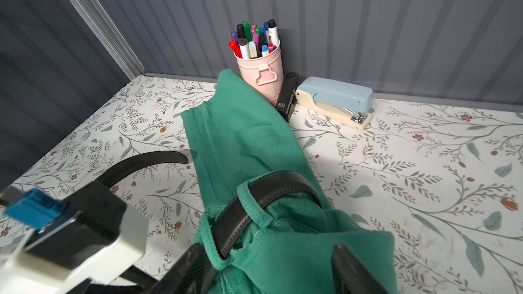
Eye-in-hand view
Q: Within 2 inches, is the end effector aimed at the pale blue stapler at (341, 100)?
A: no
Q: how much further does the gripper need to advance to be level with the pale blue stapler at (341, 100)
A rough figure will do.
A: 28 centimeters
